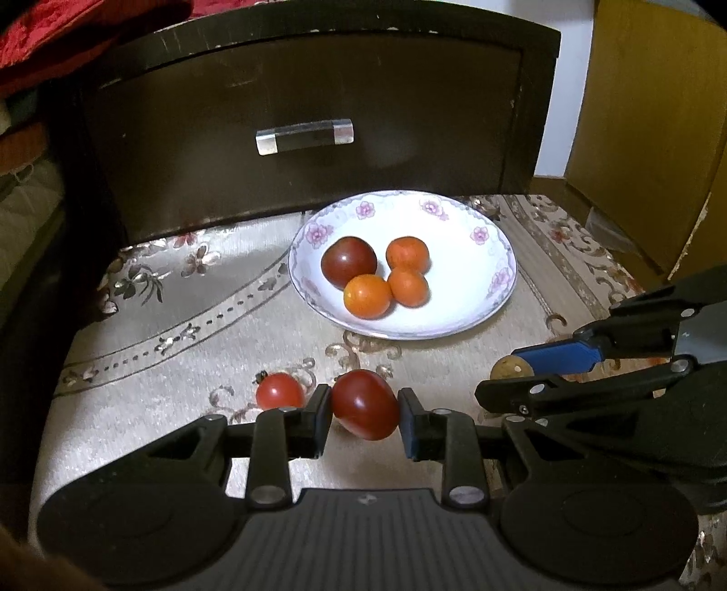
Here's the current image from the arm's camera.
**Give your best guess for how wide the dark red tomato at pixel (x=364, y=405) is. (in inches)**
1.0 inches

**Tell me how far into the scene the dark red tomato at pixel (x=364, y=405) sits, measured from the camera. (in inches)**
5.4 inches

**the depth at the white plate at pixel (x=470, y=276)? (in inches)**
10.9 inches

